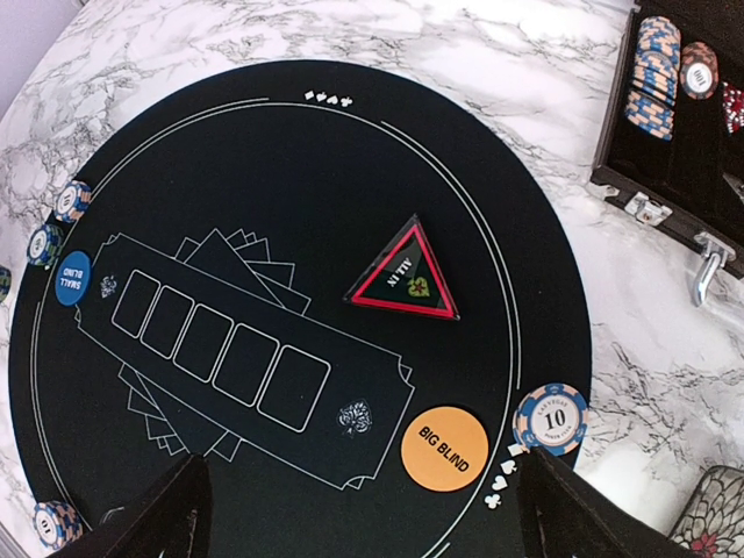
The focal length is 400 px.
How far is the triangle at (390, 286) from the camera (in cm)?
23.6
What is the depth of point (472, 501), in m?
0.197
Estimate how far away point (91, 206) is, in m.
0.307
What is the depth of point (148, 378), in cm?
25.0
